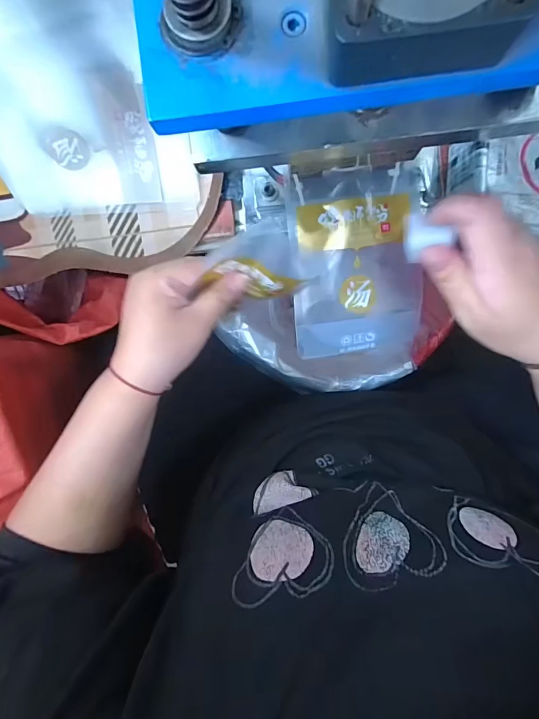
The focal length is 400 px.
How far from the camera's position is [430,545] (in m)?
0.27

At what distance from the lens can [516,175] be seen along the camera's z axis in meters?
0.37

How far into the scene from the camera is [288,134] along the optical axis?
25.7 centimetres

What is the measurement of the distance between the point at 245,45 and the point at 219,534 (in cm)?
33.0

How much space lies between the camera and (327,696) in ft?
0.69

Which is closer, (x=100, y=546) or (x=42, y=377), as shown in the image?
(x=100, y=546)

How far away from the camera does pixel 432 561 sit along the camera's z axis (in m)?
0.26

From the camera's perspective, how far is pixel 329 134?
0.830 feet

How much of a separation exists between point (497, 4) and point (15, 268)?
0.46 meters

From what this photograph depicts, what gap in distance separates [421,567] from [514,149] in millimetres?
374

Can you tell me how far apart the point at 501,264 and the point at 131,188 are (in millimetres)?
341

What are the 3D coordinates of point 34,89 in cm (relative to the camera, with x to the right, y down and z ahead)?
(-20.9, -24.0, 35.4)

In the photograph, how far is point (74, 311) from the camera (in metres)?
0.59

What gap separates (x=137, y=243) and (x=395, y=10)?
1.079 ft

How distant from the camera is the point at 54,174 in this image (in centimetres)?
39.1

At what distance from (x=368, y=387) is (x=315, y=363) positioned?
0.274ft

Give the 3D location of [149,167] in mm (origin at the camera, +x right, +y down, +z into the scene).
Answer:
(-118, -190, 393)

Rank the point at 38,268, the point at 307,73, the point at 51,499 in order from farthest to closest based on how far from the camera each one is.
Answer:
1. the point at 38,268
2. the point at 51,499
3. the point at 307,73

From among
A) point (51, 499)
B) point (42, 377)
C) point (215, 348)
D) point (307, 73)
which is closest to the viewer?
point (307, 73)

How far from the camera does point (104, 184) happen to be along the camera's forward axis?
0.40 meters

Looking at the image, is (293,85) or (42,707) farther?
(42,707)

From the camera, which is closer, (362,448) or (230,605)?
(230,605)

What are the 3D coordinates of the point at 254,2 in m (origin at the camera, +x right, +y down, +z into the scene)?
(-0.006, -0.155, 0.173)
